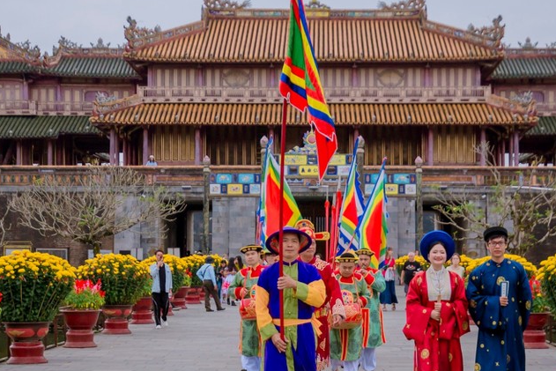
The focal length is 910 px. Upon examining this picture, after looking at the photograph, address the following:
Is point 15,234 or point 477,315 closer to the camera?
point 477,315

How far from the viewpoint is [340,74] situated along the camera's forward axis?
39442 millimetres

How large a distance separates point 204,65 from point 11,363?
28.3 m

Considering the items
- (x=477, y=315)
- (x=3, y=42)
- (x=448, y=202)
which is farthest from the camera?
(x=3, y=42)

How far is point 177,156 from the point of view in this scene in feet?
126

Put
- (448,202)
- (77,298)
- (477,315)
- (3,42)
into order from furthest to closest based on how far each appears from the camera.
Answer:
(3,42) > (448,202) > (77,298) > (477,315)

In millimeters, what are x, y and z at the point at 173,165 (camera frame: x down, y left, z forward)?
(-831, 4307, 37374)

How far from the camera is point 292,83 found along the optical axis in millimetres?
7791

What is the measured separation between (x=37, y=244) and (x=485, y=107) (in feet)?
62.7

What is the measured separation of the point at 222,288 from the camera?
2813cm

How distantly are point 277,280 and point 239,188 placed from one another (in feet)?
91.5

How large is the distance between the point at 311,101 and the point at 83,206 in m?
24.5

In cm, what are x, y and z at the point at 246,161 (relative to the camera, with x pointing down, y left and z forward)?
(-101, 135, 3865)

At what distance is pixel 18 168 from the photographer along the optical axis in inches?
1391

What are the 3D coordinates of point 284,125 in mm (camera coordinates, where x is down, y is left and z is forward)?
(-497, -51, 7543)

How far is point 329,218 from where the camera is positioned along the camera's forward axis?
96.6 feet

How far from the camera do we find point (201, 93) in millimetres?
39140

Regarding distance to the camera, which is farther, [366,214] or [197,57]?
[197,57]

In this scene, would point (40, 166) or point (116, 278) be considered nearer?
point (116, 278)

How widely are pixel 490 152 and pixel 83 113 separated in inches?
736

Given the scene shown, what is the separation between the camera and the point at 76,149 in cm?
4429

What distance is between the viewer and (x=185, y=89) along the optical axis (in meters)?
39.2

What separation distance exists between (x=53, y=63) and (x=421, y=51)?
17.2 m
